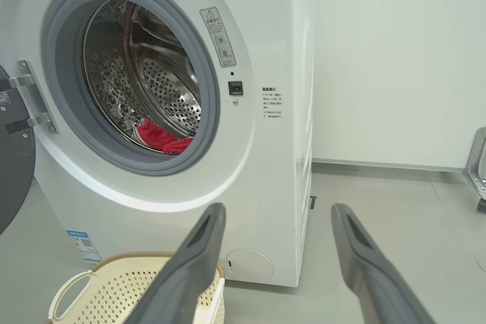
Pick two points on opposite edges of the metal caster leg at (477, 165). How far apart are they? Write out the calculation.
Physical span ~ 23.8 cm
Endpoints: (474, 139), (483, 212)
Apparent span = sqrt((483 - 474)**2 + (212 - 139)**2) = 74 px
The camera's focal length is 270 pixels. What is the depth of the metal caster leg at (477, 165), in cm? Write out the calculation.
Depth = focal length * physical span / apparent span = 270 * 23.8 / 74 = 86.8 cm
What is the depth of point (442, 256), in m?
0.693
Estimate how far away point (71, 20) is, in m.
0.421
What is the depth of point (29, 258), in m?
0.761
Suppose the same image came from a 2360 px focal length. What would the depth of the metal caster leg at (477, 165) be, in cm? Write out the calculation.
Depth = focal length * physical span / apparent span = 2360 * 23.8 / 74 = 759.0 cm
